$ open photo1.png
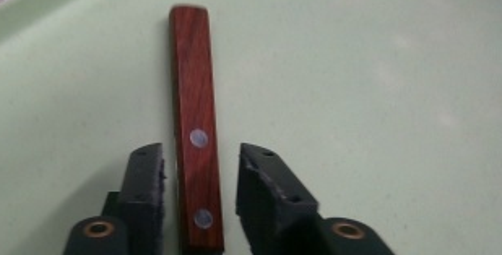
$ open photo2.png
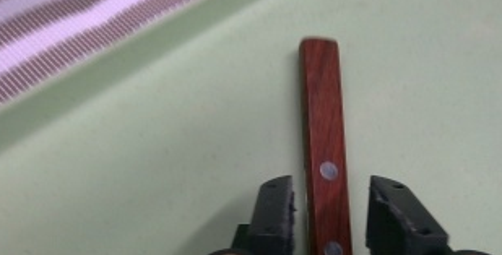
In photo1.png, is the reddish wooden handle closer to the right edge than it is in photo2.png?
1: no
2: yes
1: no
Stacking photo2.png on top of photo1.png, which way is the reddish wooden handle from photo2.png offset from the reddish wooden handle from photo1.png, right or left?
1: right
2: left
1: right
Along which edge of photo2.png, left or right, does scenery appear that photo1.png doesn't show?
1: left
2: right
1: left
